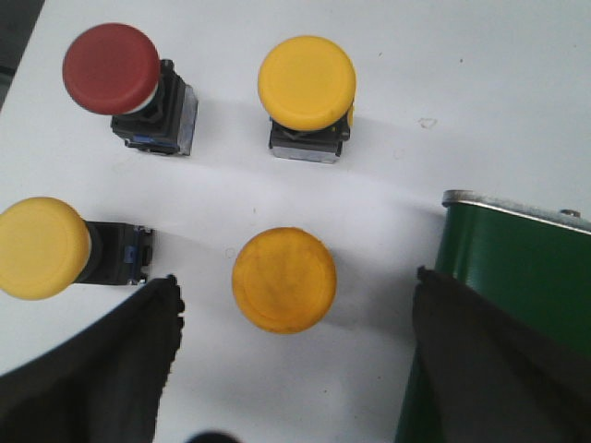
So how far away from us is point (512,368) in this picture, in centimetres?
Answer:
7.7 cm or so.
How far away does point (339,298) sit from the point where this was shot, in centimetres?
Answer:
About 23.5 cm from the camera.
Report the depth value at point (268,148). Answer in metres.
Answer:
It's about 0.249 m away.
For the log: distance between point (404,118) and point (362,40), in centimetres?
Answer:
About 5.1 cm.
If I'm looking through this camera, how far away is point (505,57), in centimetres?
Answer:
Roughly 25.2 cm.
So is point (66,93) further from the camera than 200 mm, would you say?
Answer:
Yes
